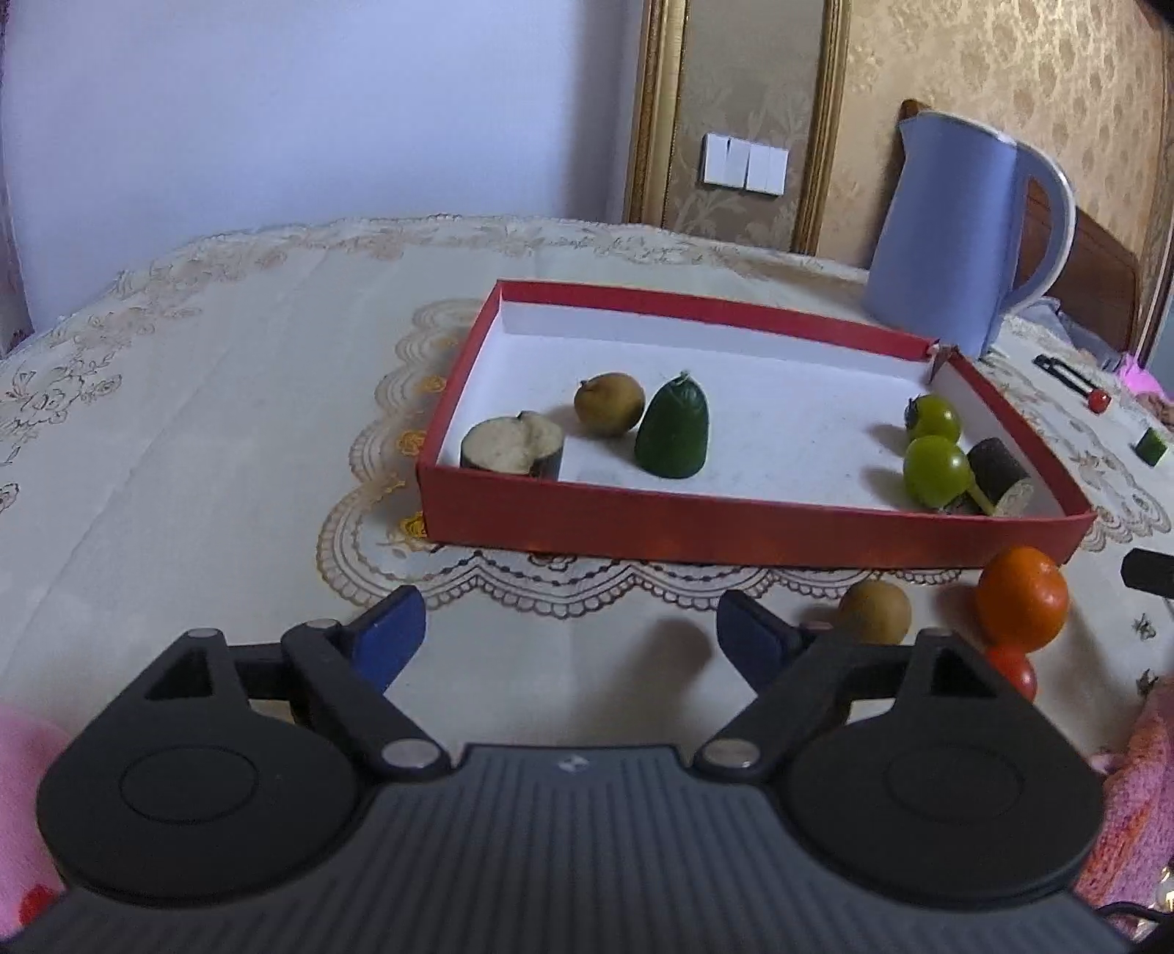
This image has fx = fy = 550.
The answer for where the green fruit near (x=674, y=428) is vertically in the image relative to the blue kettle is down.
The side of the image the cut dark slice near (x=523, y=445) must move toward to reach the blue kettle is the right.
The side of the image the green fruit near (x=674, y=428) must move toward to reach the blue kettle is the right.
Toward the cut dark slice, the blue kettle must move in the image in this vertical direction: down.
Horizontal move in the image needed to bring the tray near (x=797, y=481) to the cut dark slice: left.
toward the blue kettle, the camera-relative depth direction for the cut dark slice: farther
